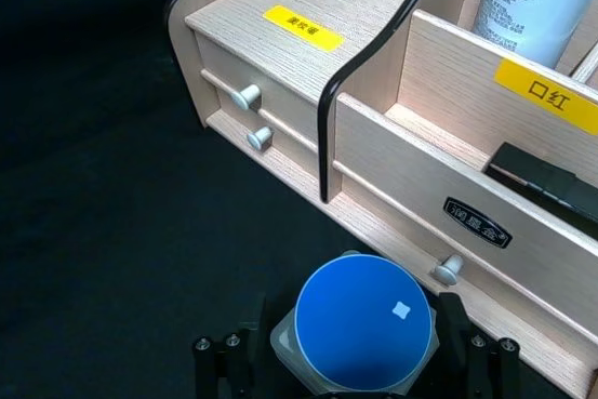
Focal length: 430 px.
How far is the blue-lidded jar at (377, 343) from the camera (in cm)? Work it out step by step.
True span ≈ 5.4 cm
Opposite edges: (300, 291), (420, 372)
Apparent span = √((420 − 300)² + (372 − 291)²) = 145 px
Distance from the camera = focal length × true span ÷ apparent span = 430 × 5.4 ÷ 145 = 16.0 cm
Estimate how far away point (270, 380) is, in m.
0.201
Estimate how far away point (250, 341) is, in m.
0.137
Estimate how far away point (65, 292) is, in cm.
22.5
